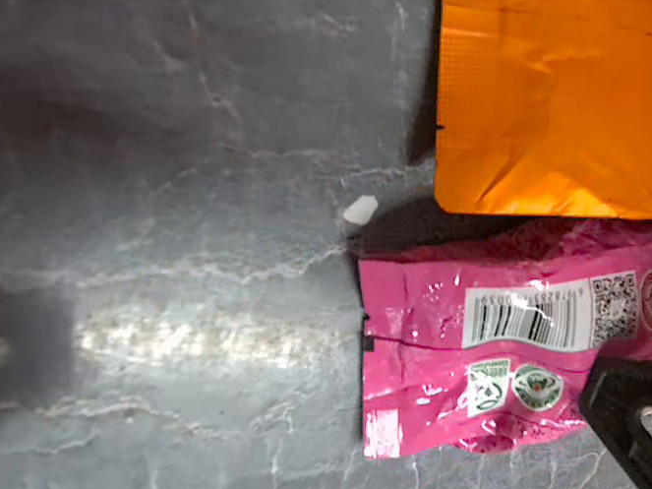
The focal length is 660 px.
range to the spot at pixel (66, 140) = 12.1 cm
closest to lens, the spot at pixel (450, 15) or the spot at pixel (594, 480) = The spot at pixel (450, 15)
line length the spot at pixel (150, 243) to the spot at pixel (594, 480) = 19.2 cm
further back: the spot at pixel (480, 250) or the spot at pixel (2, 298) = The spot at pixel (480, 250)
